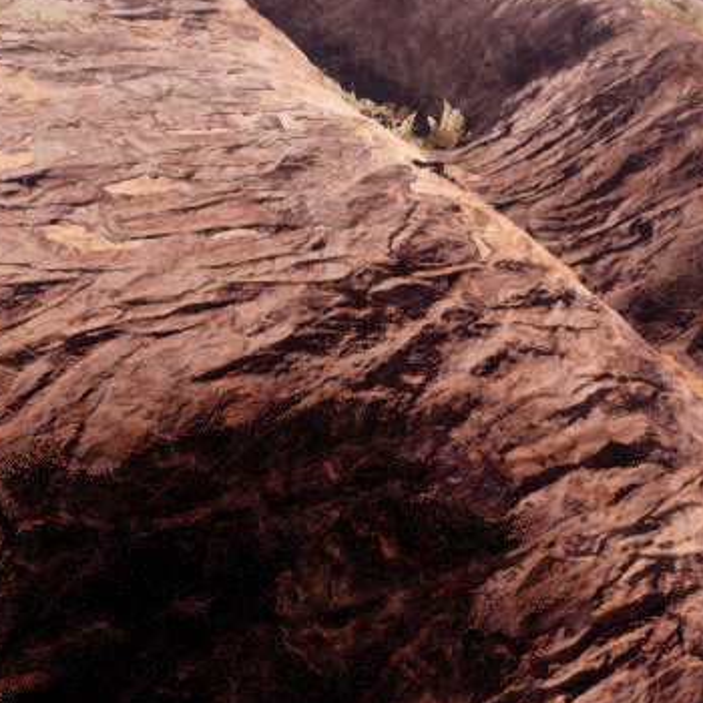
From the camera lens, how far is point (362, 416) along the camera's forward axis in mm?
3724

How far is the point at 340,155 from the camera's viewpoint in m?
5.96

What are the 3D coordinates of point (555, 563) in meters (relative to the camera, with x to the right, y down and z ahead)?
(1.11, 1.16, 3.35)

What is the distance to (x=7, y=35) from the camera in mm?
6796

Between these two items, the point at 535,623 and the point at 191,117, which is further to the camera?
the point at 191,117

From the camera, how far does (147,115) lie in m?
6.13

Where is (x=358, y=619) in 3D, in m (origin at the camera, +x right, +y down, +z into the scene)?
(0.04, 1.46, 3.31)

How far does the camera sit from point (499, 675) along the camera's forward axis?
3124 mm

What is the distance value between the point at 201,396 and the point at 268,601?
1207 mm

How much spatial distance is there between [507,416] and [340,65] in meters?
9.57

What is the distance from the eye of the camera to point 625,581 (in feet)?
10.8

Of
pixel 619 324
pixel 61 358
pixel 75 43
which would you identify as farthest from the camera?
pixel 75 43

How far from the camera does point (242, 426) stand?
361 cm

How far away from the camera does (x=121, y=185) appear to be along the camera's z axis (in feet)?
16.6

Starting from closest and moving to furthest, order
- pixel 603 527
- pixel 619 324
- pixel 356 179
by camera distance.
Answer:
1. pixel 603 527
2. pixel 619 324
3. pixel 356 179

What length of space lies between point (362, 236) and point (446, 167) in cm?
521

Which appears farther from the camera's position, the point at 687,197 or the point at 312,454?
the point at 687,197

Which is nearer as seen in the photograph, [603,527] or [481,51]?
[603,527]

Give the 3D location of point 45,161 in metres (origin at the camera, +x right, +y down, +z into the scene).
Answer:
(-2.33, -1.40, 5.15)

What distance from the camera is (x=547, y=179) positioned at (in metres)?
9.15

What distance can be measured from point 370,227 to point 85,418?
98.5 inches

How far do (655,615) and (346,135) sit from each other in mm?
5013

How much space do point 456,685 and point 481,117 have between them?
31.2 ft
